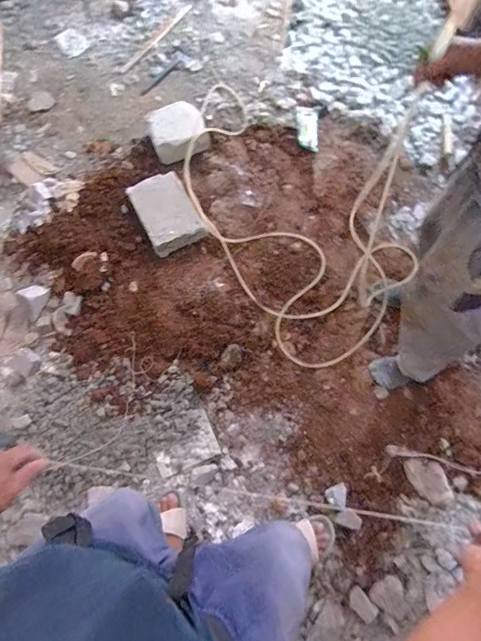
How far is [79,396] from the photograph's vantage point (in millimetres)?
1342

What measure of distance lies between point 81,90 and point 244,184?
0.896m

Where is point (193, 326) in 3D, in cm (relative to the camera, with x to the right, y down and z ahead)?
(-16.7, 2.3, 141.6)

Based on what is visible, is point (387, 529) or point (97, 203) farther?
point (97, 203)

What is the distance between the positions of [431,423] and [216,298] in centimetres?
84.5

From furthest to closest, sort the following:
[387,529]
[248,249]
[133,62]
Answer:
[133,62]
[248,249]
[387,529]

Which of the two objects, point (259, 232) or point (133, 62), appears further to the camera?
point (133, 62)

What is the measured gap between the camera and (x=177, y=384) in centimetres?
135.5

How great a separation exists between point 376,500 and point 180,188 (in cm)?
129.0

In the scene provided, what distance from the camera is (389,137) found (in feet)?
5.560

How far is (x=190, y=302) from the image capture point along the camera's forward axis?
1455 millimetres

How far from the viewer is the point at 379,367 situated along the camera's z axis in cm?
136.3

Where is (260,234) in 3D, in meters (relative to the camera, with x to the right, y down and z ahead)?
(0.079, -0.340, 1.558)

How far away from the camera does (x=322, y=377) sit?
1349mm

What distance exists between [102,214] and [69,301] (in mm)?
380

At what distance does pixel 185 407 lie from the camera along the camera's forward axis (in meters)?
1.334

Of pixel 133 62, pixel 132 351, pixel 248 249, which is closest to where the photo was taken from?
pixel 132 351

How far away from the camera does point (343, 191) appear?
1.646 metres

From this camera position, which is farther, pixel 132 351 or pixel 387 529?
pixel 132 351

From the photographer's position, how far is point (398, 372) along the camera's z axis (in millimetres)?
1360

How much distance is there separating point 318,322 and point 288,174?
0.665 metres

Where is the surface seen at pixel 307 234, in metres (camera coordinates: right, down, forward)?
(0.266, -0.338, 1.566)

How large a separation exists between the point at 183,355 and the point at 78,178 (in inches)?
35.58
